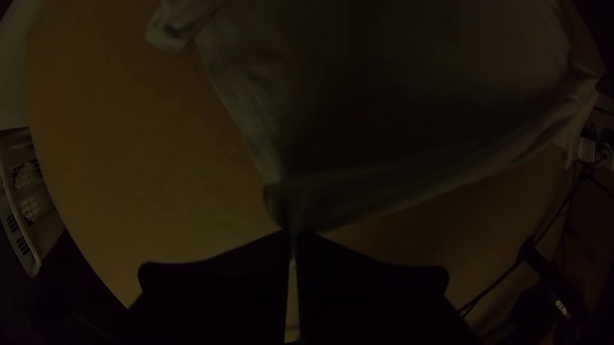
Out of the surface at (398, 84) and the surface at (125, 250), the one further from the camera is the surface at (125, 250).
The surface at (437, 204) appears at a camera distance of 161 millimeters.
The distance from the camera to the surface at (122, 76) comes out to 129 millimeters.
distance from the surface at (122, 76) to the surface at (203, 222) is roughly 143 millimeters
The distance from the camera to the surface at (338, 89) comes out to 135 millimeters.
As the crow flies, the surface at (350, 51) to the surface at (338, 89) is 29 millimeters.
